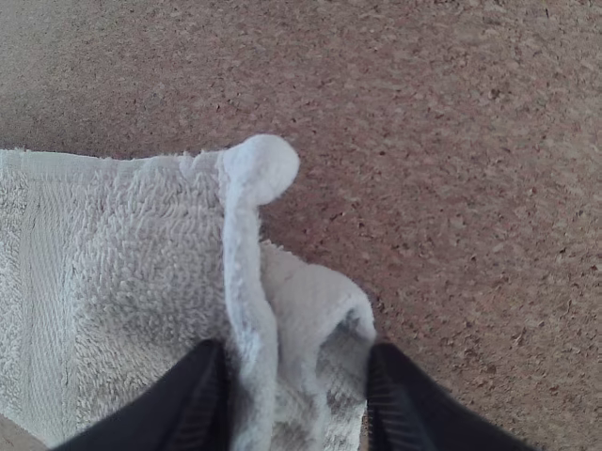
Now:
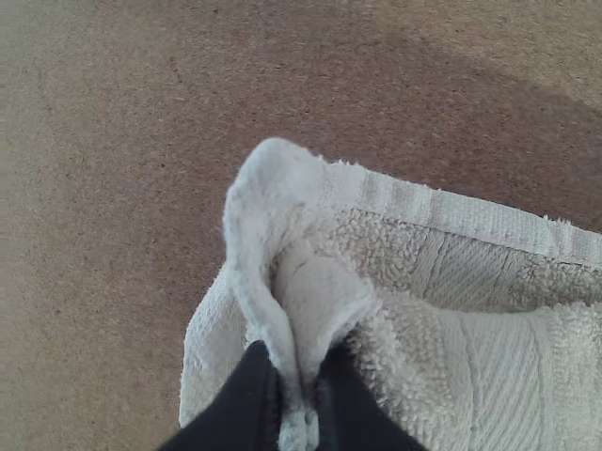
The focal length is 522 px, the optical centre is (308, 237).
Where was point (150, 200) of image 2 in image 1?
out of view
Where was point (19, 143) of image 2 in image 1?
out of view
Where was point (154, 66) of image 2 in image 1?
out of view
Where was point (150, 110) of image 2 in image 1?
out of view
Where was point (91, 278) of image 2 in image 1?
out of view
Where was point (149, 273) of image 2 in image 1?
out of view
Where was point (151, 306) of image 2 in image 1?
out of view
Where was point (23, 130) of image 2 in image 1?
out of view
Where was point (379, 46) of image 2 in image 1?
out of view
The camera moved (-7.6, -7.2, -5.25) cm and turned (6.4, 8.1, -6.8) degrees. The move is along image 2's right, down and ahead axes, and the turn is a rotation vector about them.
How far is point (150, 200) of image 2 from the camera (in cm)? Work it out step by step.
Match in image 1: out of view, so can't triangulate
Estimated depth ≈ 19.7 cm
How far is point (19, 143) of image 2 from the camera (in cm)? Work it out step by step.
Match in image 1: out of view, so can't triangulate
Estimated depth ≈ 22.3 cm
